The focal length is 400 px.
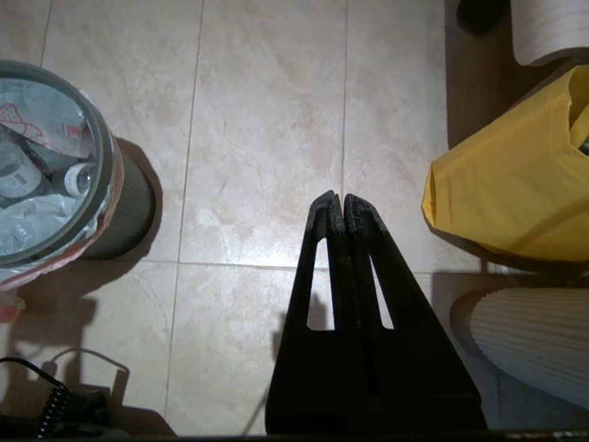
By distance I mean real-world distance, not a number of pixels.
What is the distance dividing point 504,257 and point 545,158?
366 millimetres

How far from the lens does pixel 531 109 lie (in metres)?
0.480

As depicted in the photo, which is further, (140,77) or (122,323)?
(140,77)

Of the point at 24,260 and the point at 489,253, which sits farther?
the point at 489,253

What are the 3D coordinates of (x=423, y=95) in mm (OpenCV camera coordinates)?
(267, -259, 801)

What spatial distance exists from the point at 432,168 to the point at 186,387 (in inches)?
24.05

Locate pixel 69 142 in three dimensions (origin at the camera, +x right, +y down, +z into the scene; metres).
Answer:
(-0.325, -0.114, 0.584)

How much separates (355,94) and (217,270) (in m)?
0.443

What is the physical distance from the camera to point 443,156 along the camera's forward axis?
71.5cm

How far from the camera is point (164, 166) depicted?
776mm

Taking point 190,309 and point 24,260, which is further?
point 190,309

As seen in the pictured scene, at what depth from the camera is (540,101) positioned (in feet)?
1.527

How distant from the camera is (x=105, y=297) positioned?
736mm

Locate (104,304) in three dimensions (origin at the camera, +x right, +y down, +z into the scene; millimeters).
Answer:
(-345, 153, 733)

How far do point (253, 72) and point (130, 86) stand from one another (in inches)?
9.94

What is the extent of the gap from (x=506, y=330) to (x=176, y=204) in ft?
1.977

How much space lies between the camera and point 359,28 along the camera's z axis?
82.8 centimetres

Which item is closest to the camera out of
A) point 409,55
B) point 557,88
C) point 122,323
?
point 557,88

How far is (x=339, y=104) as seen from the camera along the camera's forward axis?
797 mm

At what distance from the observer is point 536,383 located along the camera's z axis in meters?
0.540

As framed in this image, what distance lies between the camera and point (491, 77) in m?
0.806

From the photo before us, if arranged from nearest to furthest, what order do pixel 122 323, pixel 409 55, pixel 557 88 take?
pixel 557 88 < pixel 122 323 < pixel 409 55

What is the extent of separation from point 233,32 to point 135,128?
280mm
